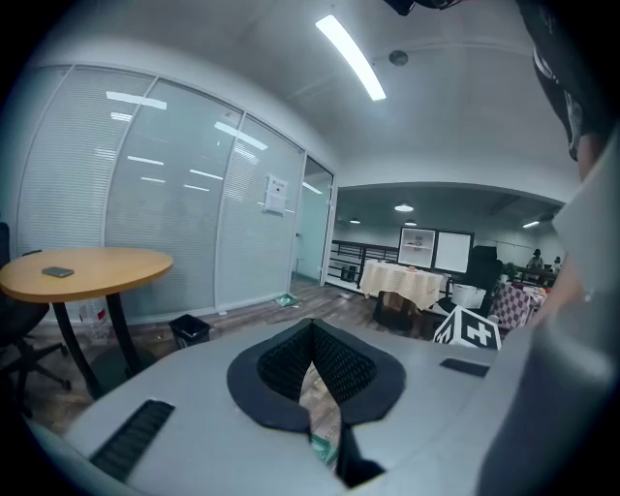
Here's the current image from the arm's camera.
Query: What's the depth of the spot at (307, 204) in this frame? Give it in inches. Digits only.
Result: 96.8
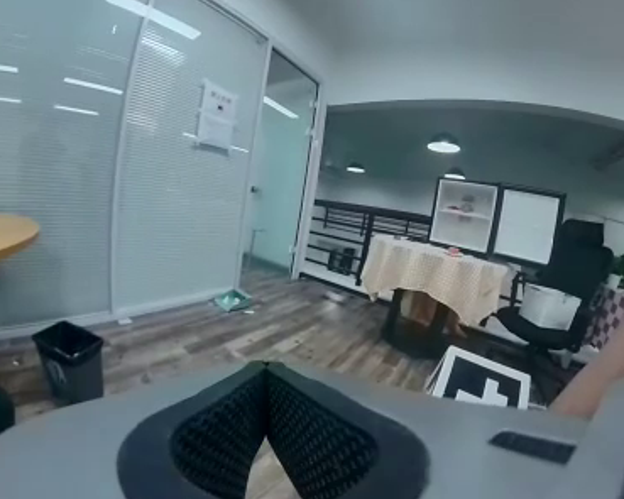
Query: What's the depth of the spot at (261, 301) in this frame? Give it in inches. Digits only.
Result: 85.5
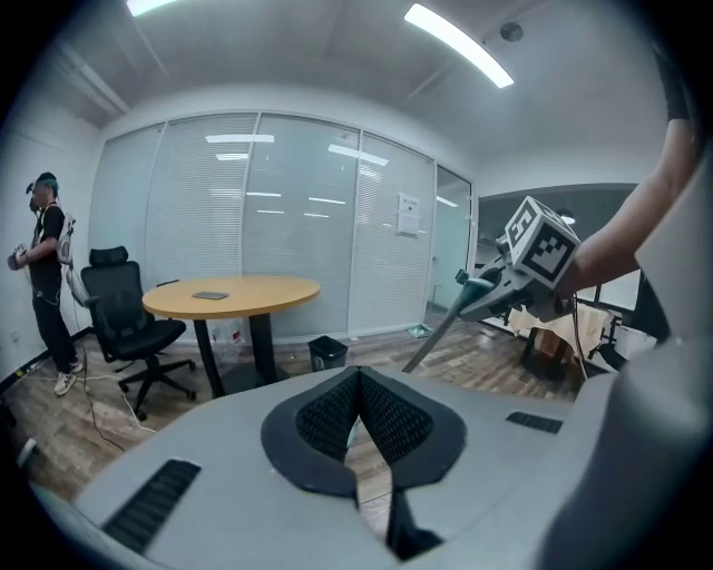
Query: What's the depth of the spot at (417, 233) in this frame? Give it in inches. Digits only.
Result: 76.9
